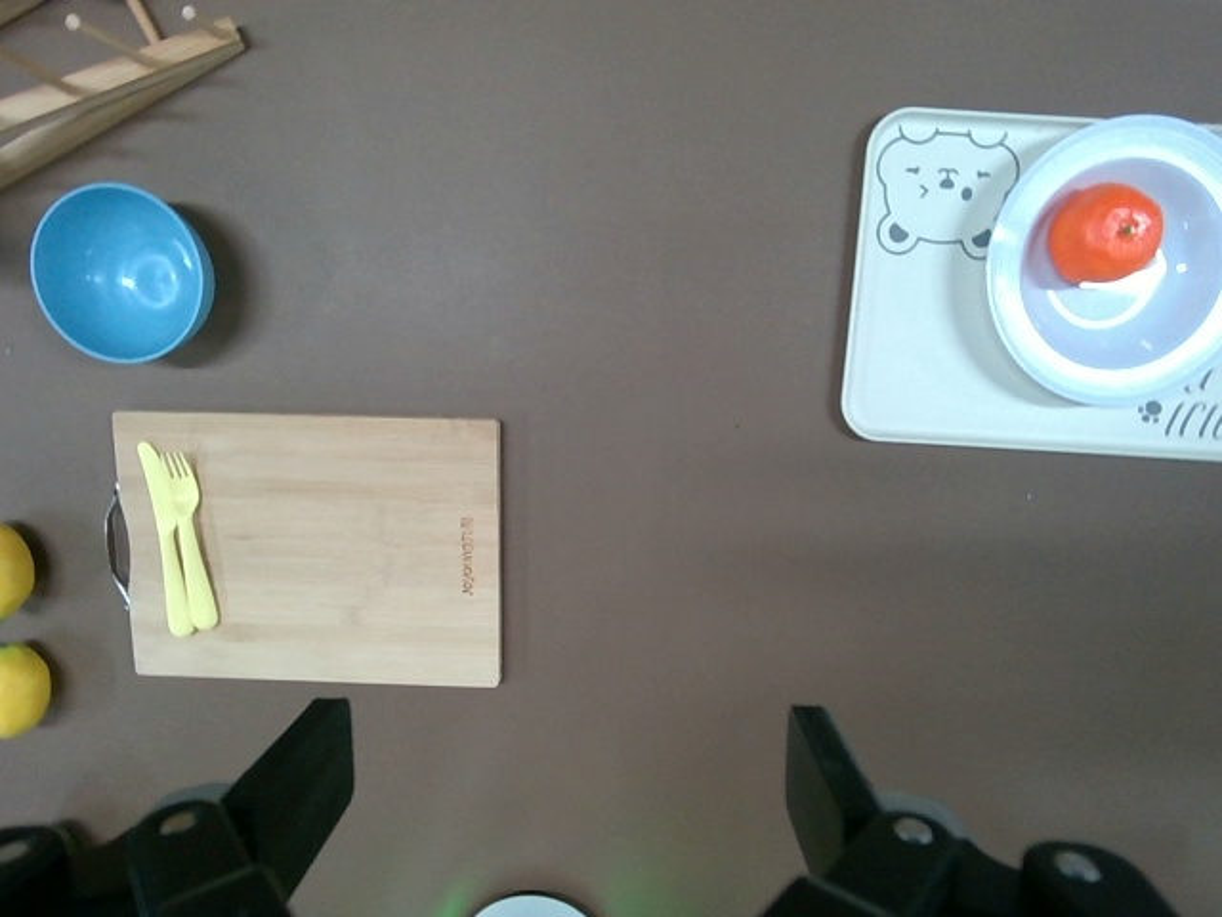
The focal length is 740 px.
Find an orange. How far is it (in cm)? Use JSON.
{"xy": [1106, 234], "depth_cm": 54.3}
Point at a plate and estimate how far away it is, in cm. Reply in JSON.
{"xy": [1146, 363], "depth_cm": 61.0}
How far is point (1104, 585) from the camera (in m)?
0.649
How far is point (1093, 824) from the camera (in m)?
0.687
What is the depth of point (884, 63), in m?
0.584
